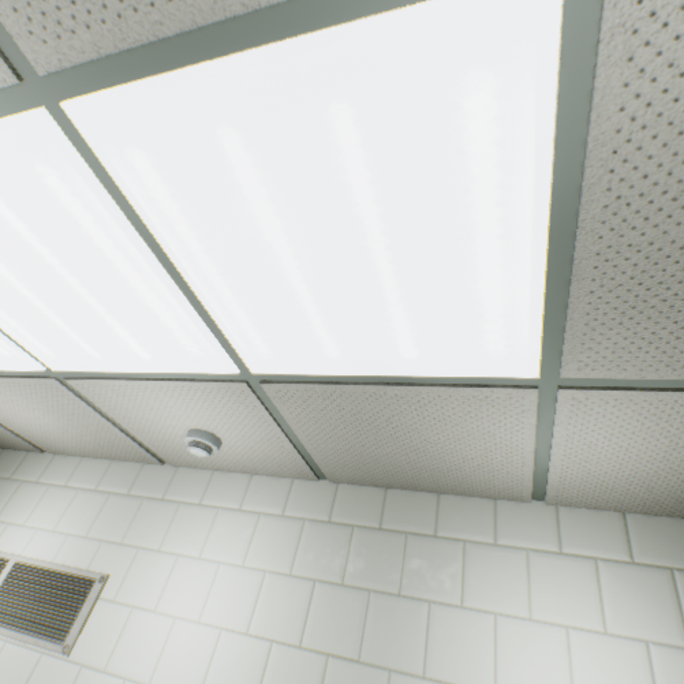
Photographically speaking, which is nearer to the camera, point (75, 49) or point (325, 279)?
point (75, 49)

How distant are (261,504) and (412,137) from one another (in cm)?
199

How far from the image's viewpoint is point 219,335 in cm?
146

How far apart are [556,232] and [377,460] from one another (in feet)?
4.26

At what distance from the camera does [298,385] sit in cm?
157

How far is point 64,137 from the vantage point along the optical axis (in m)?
0.98

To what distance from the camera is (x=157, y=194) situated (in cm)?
104

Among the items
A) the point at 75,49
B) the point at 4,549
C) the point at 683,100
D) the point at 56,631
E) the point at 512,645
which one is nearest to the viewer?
the point at 683,100

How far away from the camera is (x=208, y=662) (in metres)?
1.87

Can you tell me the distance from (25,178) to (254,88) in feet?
2.28

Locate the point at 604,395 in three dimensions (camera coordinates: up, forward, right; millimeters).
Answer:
(-151, 1238, 751)

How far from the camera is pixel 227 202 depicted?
101 centimetres

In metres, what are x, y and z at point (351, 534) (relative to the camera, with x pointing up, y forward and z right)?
(-0.89, 2.04, 0.05)

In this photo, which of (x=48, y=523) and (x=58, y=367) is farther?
(x=48, y=523)

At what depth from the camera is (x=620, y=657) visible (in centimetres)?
151

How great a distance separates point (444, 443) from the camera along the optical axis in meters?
1.66

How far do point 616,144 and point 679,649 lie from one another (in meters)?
1.70

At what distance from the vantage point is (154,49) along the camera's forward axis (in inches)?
31.2

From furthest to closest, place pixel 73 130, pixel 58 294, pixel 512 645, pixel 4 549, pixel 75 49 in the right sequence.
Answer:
1. pixel 4 549
2. pixel 512 645
3. pixel 58 294
4. pixel 73 130
5. pixel 75 49

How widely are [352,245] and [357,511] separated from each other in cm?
150

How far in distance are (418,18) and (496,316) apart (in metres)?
0.67

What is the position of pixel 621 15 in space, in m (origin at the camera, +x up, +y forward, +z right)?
(0.46, 0.60, 0.39)

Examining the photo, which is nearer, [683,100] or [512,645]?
[683,100]
